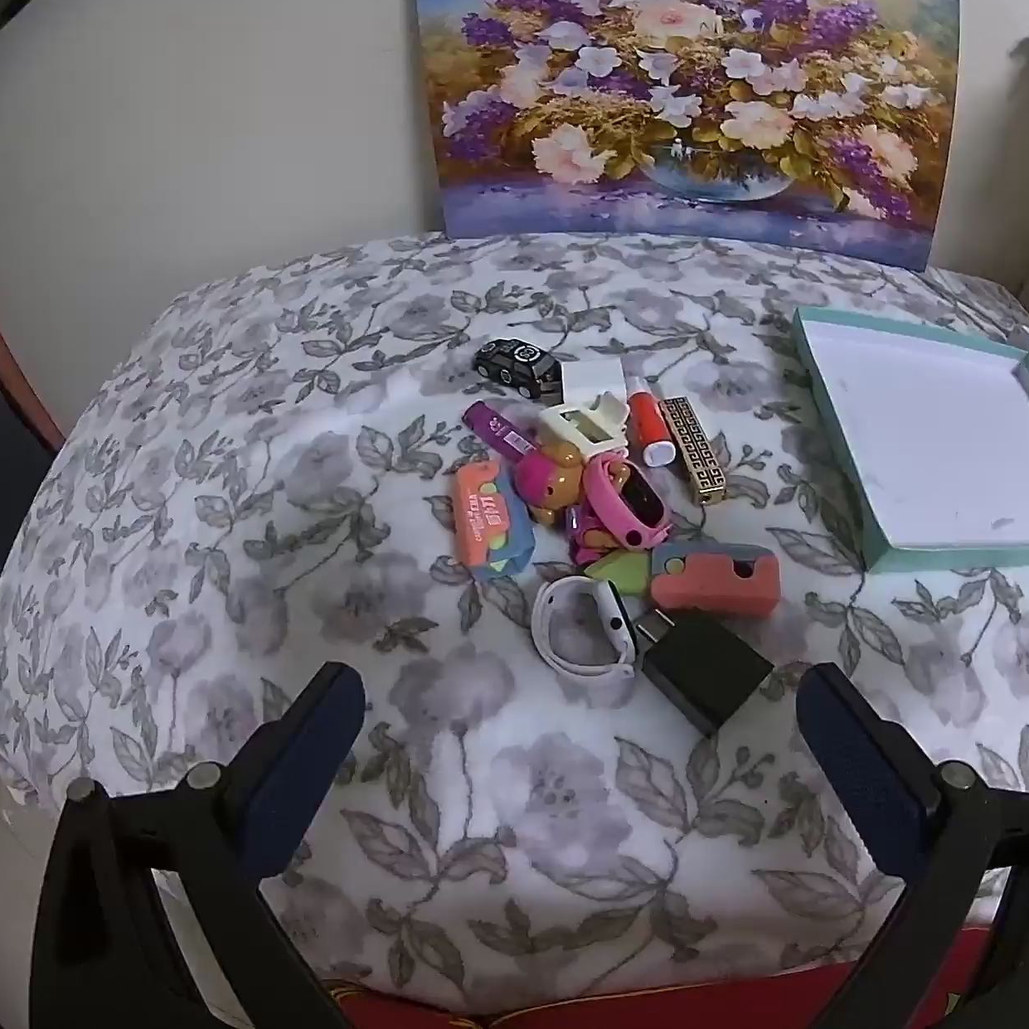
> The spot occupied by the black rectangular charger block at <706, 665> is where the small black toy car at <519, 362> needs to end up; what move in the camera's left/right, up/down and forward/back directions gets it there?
10 cm right, 18 cm down and 12 cm back.
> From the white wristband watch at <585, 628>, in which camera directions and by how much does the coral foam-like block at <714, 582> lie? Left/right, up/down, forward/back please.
7 cm right, 2 cm up and 1 cm back.
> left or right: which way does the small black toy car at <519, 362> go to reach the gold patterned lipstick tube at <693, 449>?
Right.
